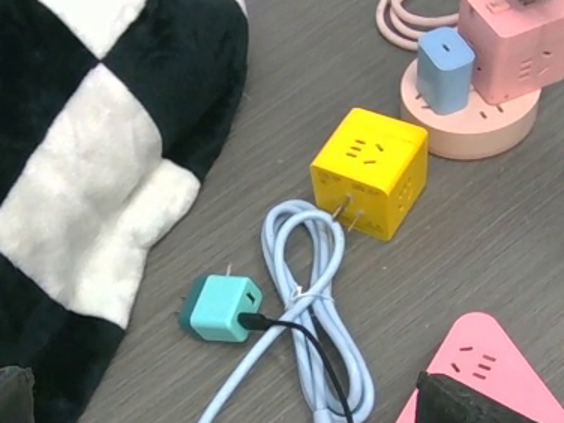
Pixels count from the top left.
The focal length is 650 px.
Which object is physically narrower, the light blue plug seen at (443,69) or the yellow cube socket seen at (368,170)?
The light blue plug.
Seen from the wrist camera, is moving the teal adapter toward the pink cube socket seen at (518,32) a move to the right or to the left?
Right.
Moving the yellow cube socket seen at (368,170) toward the teal adapter: is that a move to the left or to the right in this view?
Left.
Up or down in the image: which way must the pink cube socket seen at (518,32) move to reach the pink triangular power strip?
Down.
